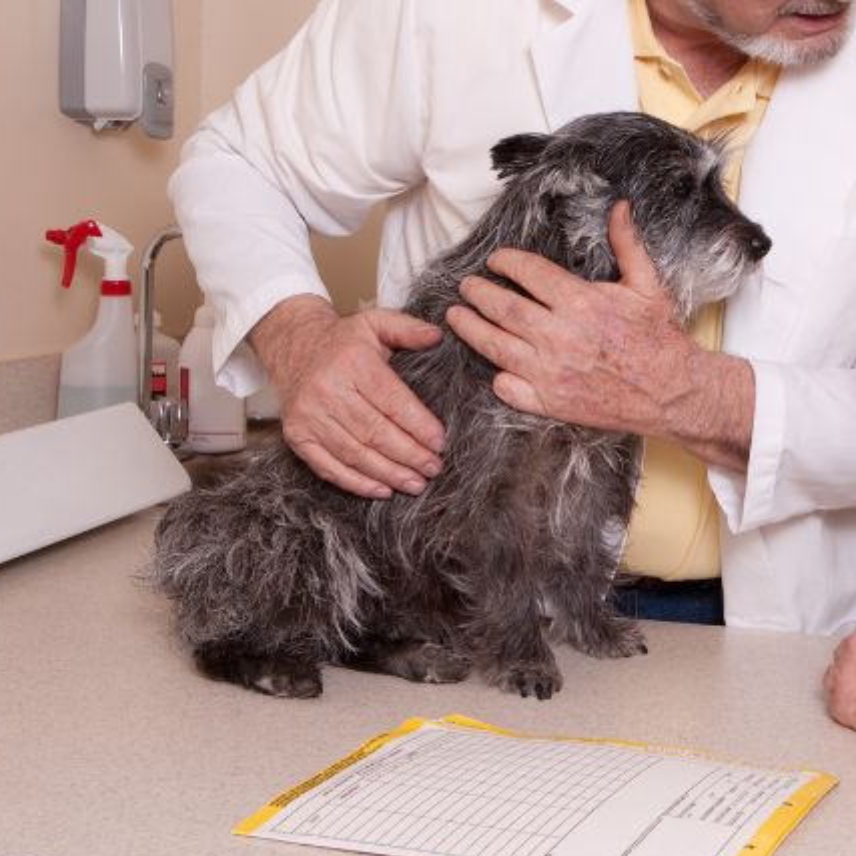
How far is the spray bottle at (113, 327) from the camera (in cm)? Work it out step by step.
Edge pixels: (89, 220), (99, 409)
True size ~ 29.2 cm
Size in pixels = sqrt((99 - 89)**2 + (409 - 220)**2) = 189 px
Focal length ~ 1560 px
Depth = focal length * true size / size in pixels = 1560 * 29.2 / 189 = 241.0 cm
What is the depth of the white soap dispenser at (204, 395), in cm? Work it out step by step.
Edge pixels: (203, 304), (217, 453)
True size ~ 24.3 cm
Size in pixels = sqrt((217 - 203)**2 + (453 - 304)**2) = 150 px
Depth = focal length * true size / size in pixels = 1560 * 24.3 / 150 = 252.7 cm
